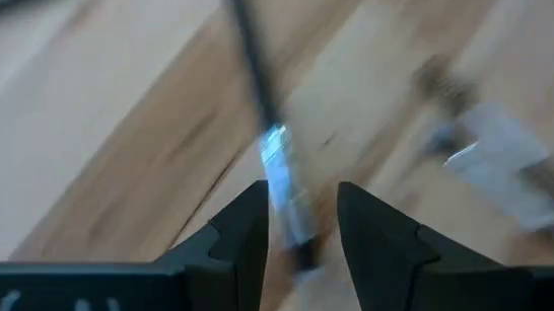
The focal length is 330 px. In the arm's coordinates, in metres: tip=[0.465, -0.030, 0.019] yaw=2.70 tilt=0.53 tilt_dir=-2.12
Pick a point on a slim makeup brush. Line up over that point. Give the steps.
Slim makeup brush: pixel (274, 164)
Where the gripper would land: (304, 199)
Error right in the image ≈ -0.010 m
Error up in the image ≈ 0.013 m
Image right, in the arm's axes = (cos(yaw), sin(yaw)) = (cos(2.70), sin(2.70)) = (-0.904, 0.427)
Image up, in the arm's axes = (-sin(yaw), cos(yaw)) = (-0.427, -0.904)
Move = error right × image right + error up × image up = -0.010 × (-0.904, 0.427) + 0.013 × (-0.427, -0.904) = (0.003, -0.016) m
New position = tip + move = (0.465, -0.030) + (0.003, -0.016) = (0.468, -0.046) m
Distance to move = √(0.003² + (-0.016)²) = 0.016 m
Lined up already (within 0.02 m)? 0.016 < 0.02, so yes
